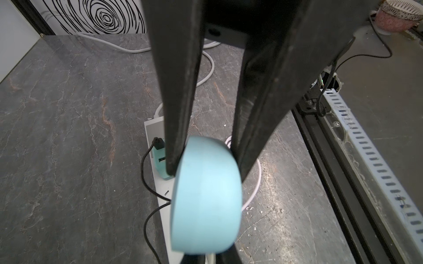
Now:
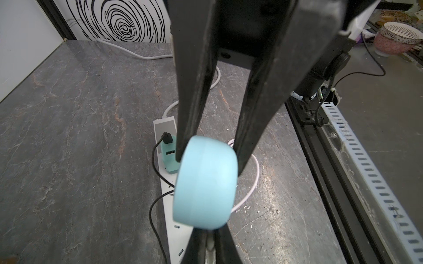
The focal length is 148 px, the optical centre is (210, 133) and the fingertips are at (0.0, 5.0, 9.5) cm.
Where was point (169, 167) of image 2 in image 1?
[164, 174]
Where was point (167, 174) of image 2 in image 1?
[163, 181]
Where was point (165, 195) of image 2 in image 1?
[162, 207]
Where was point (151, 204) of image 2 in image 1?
[147, 215]
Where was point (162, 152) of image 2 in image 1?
[155, 159]
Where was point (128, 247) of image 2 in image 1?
[125, 261]
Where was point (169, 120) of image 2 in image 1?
[161, 120]
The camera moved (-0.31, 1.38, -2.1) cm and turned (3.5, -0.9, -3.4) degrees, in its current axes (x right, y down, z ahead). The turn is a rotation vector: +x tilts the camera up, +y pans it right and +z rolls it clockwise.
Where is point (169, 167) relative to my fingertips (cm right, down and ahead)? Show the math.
Match in image 1: (164, 174)
Lens distortion: small
Corrected for the turn = (164, 174) rotated by (-3.5, 0.9, 3.4) degrees = (163, 181)
Shift in y = 181 - 167 = 14 px
Pixels from centre = 181 - 133 = 48 px
Depth = (focal length * move down - pixels from centre * move ahead) / shift = (148 * 1.38 - 48 * (-2.1)) / 14 = (204.24 - (-100.8)) / 14 = 305.04 / 14 = 21.8 cm
Right of the camera ~ -5.9 cm
Down from the camera ~ 4.7 cm
Offset = (right, down, depth) - fingertips = (-5.9, 4.7, 21.8) - (0.0, 5.0, 9.5) = (-5.9, -0.3, 12.3) cm
Would the fingertips close on that exact spot? no
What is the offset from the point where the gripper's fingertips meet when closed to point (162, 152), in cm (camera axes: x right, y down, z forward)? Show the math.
Match in image 1: (155, 159)
Lens distortion: small
Corrected for the turn = (155, 159) rotated by (-3.5, 0.9, 3.4) degrees = (155, 165)
Shift in y = 165 - 152 = 13 px
Pixels from centre = 165 - 133 = 32 px
Depth = (focal length * move down - pixels from centre * move ahead) / shift = (148 * 1.38 - 32 * (-2.1)) / 13 = (204.24 - (-67.2)) / 13 = 271.44 / 13 = 20.9 cm
Right of the camera ~ -6.6 cm
Down from the camera ~ 2.5 cm
Offset = (right, down, depth) - fingertips = (-6.6, 2.5, 20.9) - (0.0, 5.0, 9.5) = (-6.6, -2.5, 11.4) cm
Would the fingertips close on that exact spot? no
